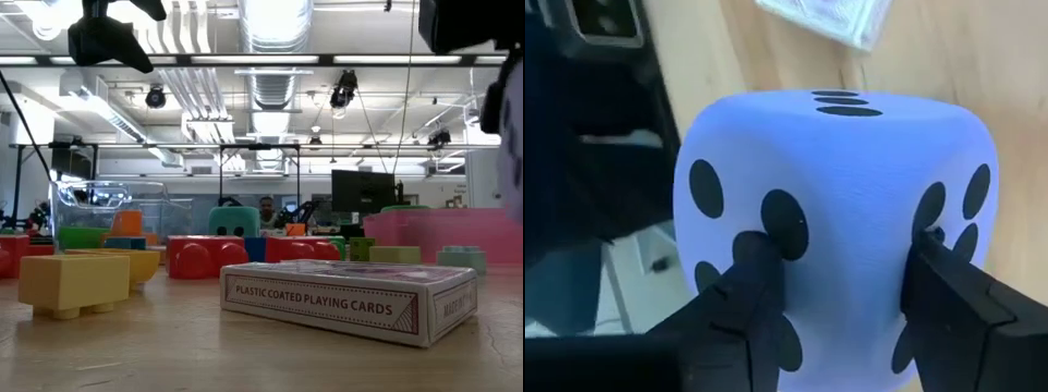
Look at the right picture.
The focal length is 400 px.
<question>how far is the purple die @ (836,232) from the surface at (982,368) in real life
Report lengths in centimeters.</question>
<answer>approximately 3.6 cm</answer>
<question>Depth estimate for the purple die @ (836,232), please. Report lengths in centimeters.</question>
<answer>approximately 8.4 cm</answer>
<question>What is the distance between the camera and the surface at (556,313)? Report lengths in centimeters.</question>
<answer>approximately 118.1 cm</answer>
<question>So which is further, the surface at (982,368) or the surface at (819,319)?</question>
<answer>the surface at (819,319)</answer>
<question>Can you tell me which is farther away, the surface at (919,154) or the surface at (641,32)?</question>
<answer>the surface at (641,32)</answer>
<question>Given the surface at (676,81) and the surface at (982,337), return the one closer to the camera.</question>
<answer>the surface at (982,337)</answer>
